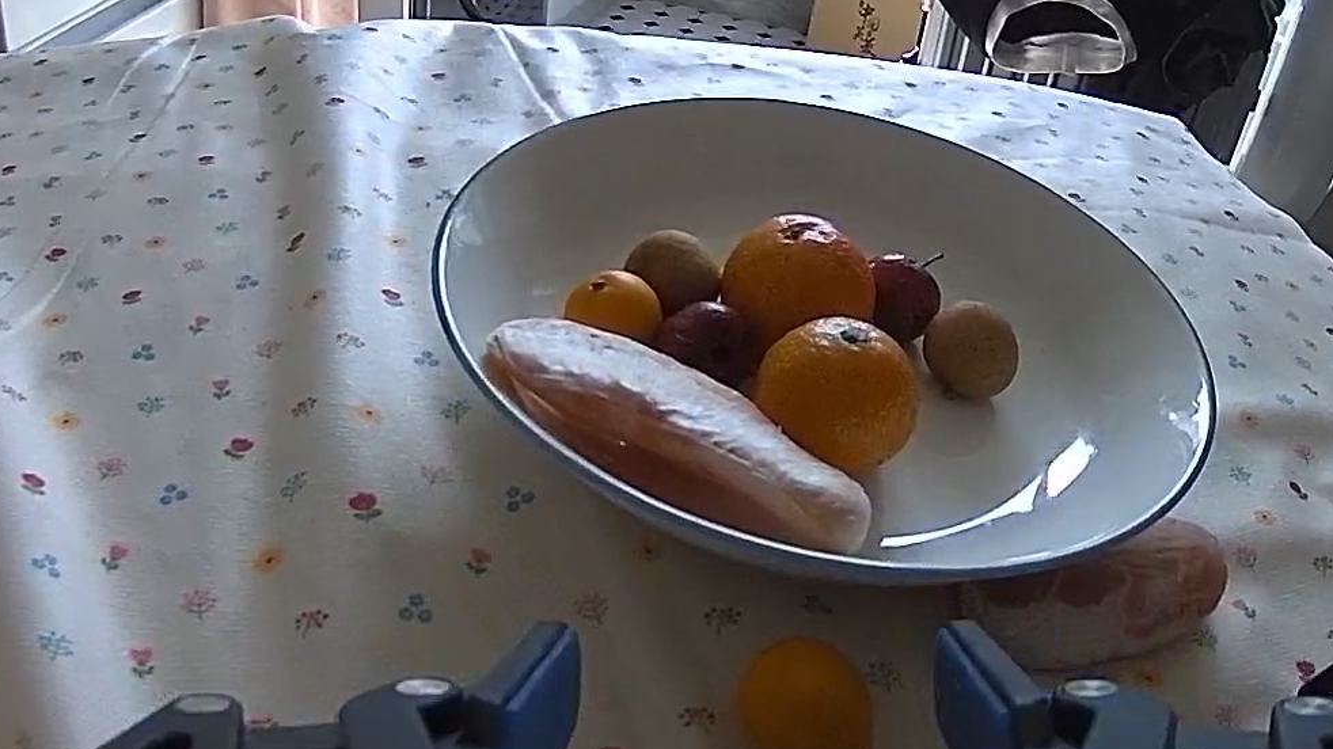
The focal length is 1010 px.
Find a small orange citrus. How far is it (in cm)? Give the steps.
Position in the image: (836, 383)
Edges: (781, 337), (905, 443)
Apparent size = √((905 - 781)² + (443 - 337)²) = 163 px
Real size ≈ 3.9 cm
Depth = focal length · real size / apparent size = 1010 · 3.9 / 163 = 24.2 cm
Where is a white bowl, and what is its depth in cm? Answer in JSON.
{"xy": [1100, 432], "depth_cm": 26.2}
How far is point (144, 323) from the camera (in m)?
0.25
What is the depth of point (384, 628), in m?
0.19
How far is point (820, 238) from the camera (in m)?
0.26
